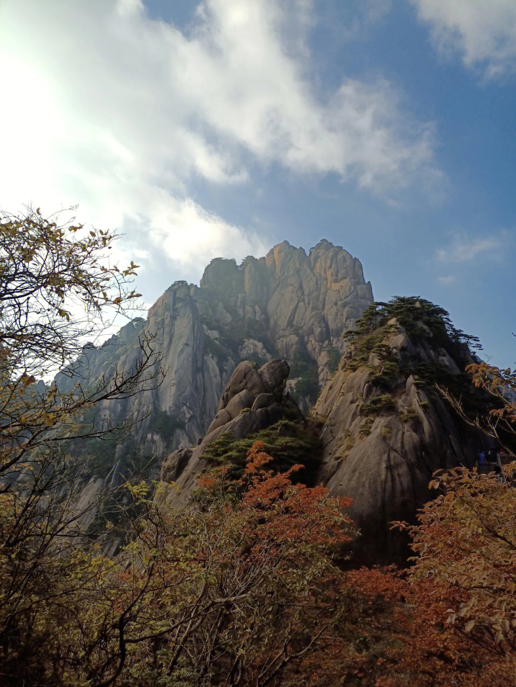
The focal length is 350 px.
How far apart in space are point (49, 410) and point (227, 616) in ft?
20.1

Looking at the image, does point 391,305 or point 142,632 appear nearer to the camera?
point 142,632

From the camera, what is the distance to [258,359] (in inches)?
2603

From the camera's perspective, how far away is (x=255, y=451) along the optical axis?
728 inches

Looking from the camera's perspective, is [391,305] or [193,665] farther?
[391,305]

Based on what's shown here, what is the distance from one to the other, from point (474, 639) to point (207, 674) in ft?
23.8

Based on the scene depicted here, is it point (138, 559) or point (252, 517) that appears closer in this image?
point (138, 559)

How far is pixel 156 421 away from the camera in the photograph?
50.8 meters

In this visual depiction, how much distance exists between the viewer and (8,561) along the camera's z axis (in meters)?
3.98

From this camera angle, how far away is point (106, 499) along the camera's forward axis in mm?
4887

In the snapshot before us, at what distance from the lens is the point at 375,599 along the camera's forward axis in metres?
14.0

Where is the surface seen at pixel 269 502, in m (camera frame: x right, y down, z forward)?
(0.43, 5.85, 13.05)

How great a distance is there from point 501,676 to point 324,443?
55.5 feet

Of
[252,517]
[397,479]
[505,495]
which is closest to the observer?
[505,495]

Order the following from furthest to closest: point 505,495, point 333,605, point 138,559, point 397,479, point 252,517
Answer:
1. point 397,479
2. point 252,517
3. point 333,605
4. point 138,559
5. point 505,495

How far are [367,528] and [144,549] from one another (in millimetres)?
14883

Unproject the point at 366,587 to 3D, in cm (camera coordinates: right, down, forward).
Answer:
(381, 861, 1247)

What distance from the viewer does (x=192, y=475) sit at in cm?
2198

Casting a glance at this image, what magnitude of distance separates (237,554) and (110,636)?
13.3 feet

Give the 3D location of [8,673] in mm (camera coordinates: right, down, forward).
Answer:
(-2337, 3090, 3314)

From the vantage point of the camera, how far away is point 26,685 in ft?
10.6

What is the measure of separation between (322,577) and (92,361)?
72.3 metres

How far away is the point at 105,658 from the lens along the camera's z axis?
4.73 metres
